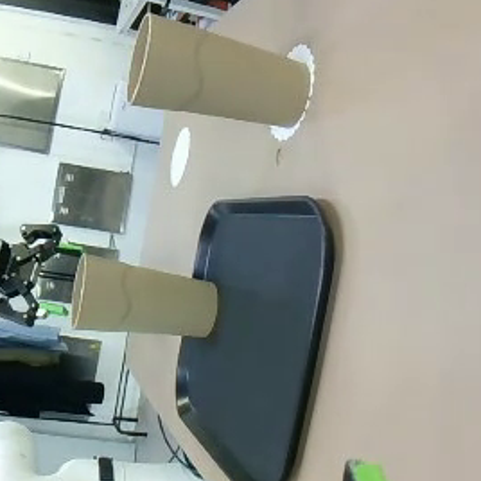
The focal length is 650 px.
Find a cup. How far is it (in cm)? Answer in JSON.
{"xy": [187, 67], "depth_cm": 53.7}
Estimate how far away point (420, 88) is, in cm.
39.3
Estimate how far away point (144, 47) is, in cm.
55.7
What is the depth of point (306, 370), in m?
0.486
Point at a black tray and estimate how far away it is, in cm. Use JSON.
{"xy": [246, 376], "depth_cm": 61.6}
